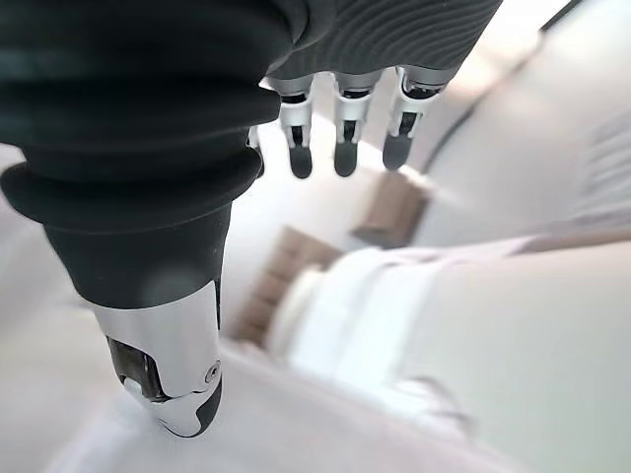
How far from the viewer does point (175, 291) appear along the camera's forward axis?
0.231 ft

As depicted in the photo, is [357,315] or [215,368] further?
[357,315]

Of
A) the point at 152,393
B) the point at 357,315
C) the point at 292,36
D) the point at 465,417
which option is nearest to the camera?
the point at 292,36

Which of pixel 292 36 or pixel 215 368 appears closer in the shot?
pixel 292 36

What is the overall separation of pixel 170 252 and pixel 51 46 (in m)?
0.04

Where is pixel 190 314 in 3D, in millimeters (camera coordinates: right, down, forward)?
(-27, 15, 76)

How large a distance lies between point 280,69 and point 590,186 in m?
1.28

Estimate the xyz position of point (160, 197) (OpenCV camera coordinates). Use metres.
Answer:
(-0.023, -0.009, 0.051)

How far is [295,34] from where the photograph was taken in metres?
0.07

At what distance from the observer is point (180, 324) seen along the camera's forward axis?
0.250 ft

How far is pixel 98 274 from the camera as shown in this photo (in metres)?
0.06

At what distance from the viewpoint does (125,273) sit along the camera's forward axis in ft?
0.20

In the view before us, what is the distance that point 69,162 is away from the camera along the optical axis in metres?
0.05

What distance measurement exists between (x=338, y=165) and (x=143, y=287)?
0.15m

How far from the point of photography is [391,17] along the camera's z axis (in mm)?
79

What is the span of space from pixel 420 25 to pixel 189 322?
3.82 inches

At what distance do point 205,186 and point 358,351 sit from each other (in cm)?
89.2

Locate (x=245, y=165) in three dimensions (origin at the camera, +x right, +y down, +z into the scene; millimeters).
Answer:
(-12, -18, 64)

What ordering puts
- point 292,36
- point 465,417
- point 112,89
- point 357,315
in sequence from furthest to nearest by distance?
point 357,315
point 465,417
point 292,36
point 112,89

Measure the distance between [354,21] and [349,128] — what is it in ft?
0.30

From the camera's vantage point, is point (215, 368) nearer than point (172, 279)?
No

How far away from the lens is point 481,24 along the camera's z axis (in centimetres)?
9.1

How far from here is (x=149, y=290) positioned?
0.221 ft
